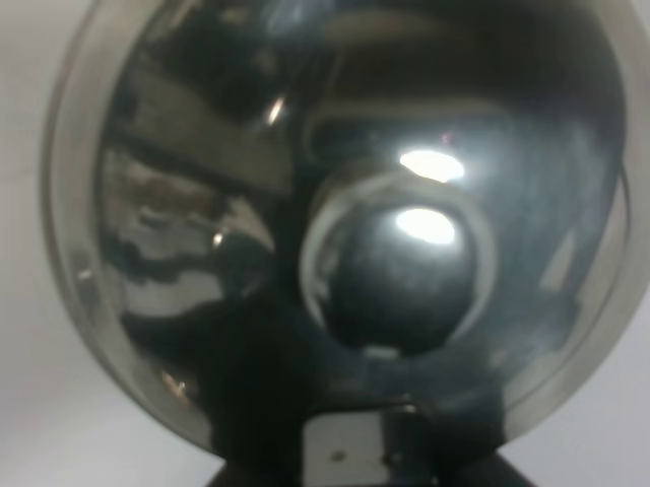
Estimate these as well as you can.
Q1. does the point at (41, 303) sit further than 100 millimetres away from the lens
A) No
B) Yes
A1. B)

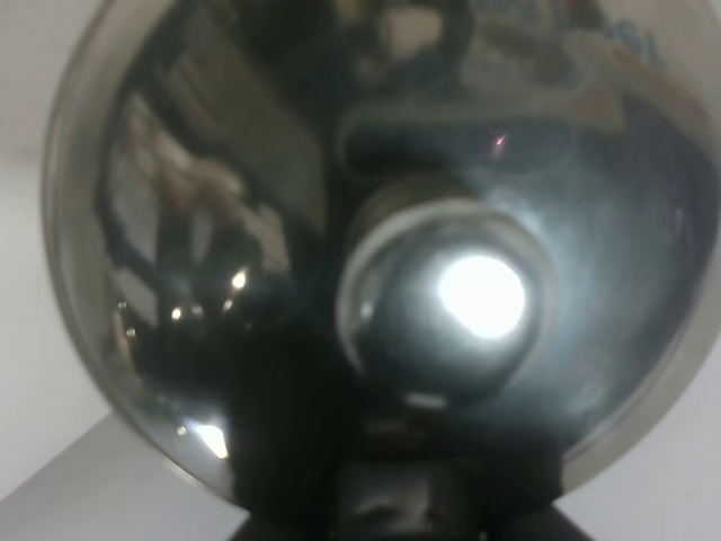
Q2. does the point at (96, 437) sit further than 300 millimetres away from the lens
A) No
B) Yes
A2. B)

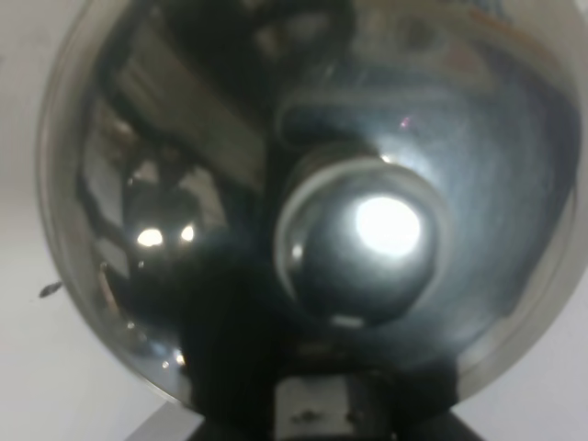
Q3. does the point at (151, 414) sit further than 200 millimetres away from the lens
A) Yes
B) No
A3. A)

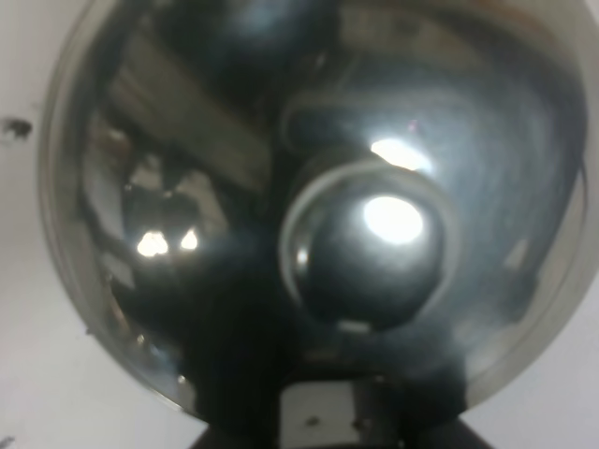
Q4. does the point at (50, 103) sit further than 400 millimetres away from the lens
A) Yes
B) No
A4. B)

